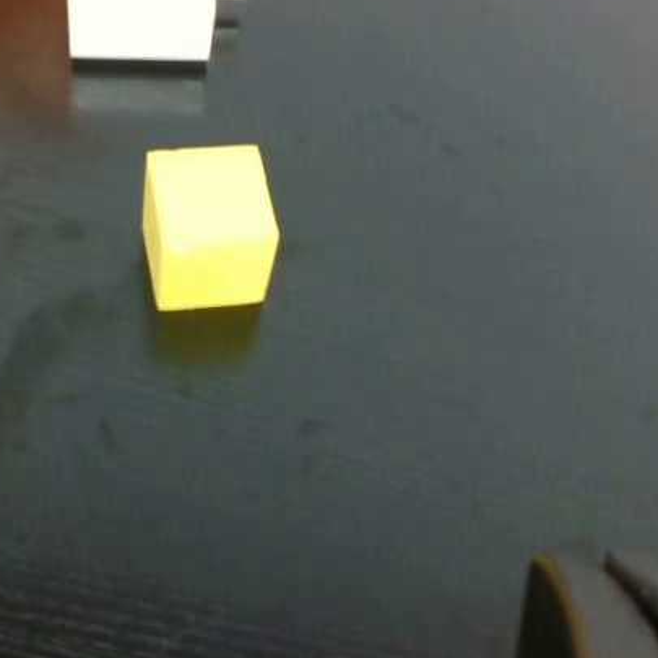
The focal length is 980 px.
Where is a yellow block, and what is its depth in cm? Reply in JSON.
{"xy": [208, 225], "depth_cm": 29.3}
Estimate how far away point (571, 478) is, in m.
0.305
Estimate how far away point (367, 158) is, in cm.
36.2
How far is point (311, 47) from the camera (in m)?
0.389
